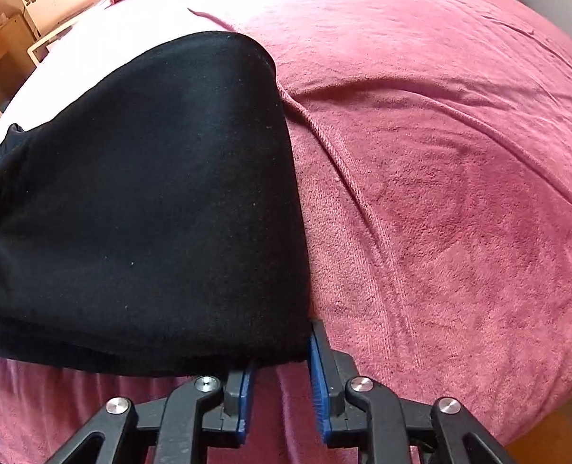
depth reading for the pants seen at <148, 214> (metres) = 0.111
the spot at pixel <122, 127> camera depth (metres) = 0.128
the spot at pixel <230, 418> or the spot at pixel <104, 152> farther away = spot at pixel <104, 152>
